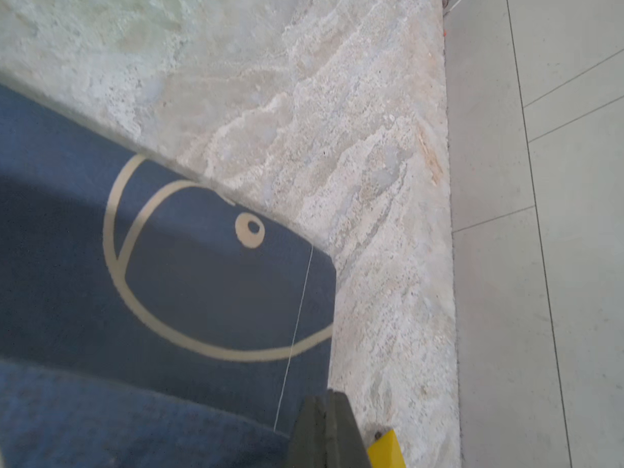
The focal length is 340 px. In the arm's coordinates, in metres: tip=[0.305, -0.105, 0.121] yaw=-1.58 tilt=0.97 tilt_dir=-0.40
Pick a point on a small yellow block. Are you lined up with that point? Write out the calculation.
Small yellow block: pixel (388, 458)
Going straight down, the gripper lands at: (232, 386)
Error right in the picture ≈ 0.095 m
Error up in the picture ≈ -0.036 m
Picture right, in the arm's axes = (cos(yaw), sin(yaw)) = (cos(-1.58), sin(-1.58)) = (-0.009, -1.000)
Picture up, in the arm's axes = (-sin(yaw), cos(yaw)) = (1.000, -0.009)
Move = error right · picture right + error up · picture up = 0.095 · (-0.009, -1.000) + (-0.036) · (1.000, -0.009) = (-0.037, -0.095) m
Target = tip + move = (0.305, -0.105) + (-0.037, -0.095) = (0.268, -0.200) m
Length of the move = √((-0.037)² + (-0.095)²) = 0.102 m
Lined up (within 0.02 m)? 0.102 ≥ 0.02, so no
